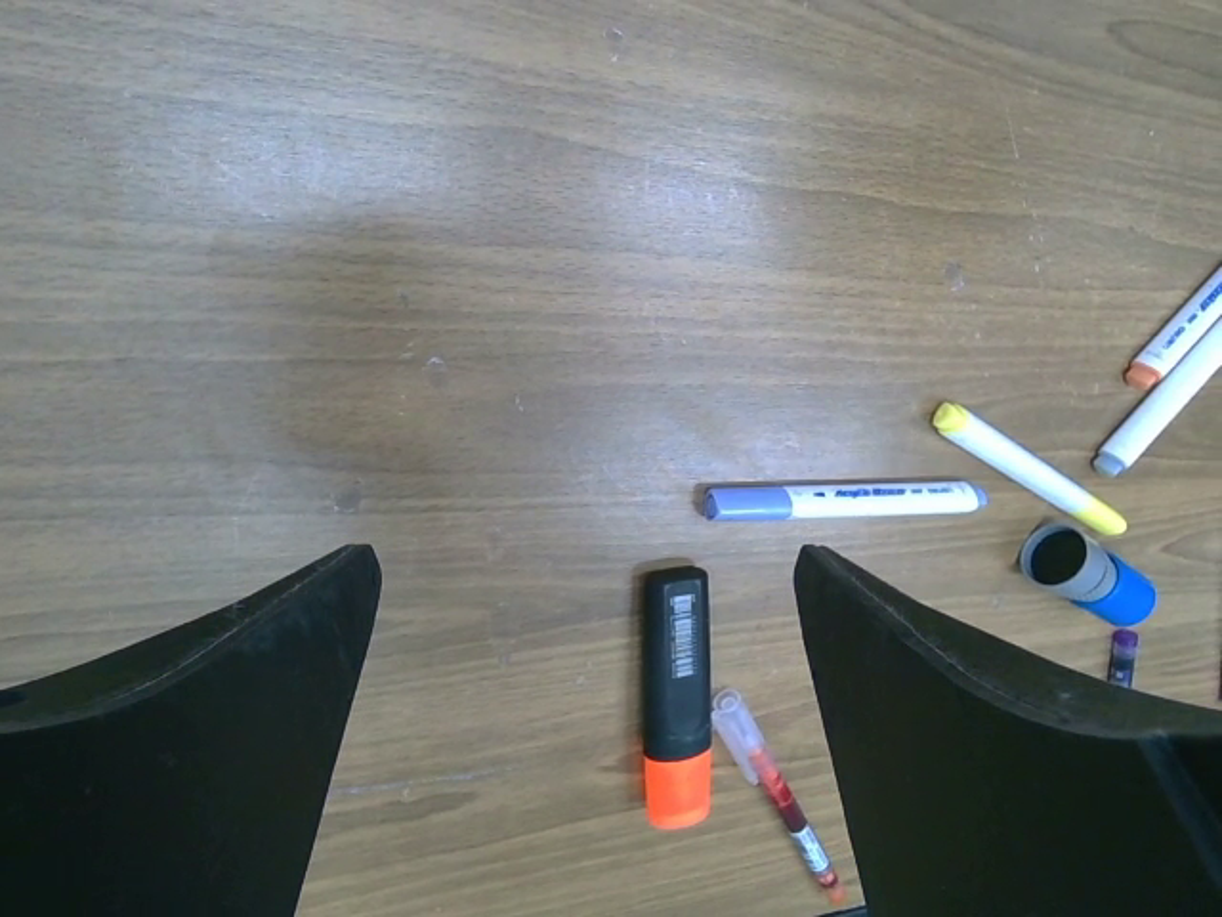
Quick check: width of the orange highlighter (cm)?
2.5 cm
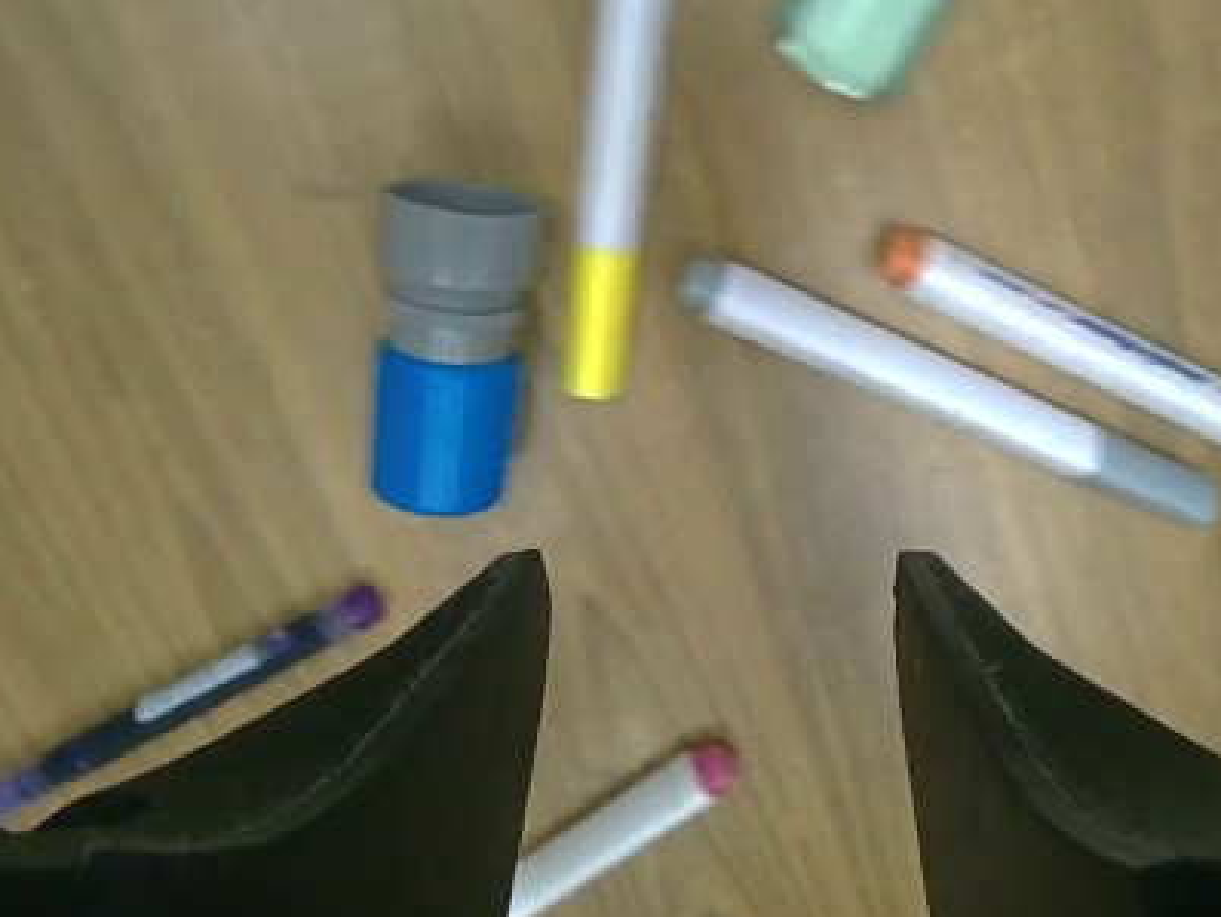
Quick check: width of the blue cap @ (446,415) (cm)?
2.6 cm
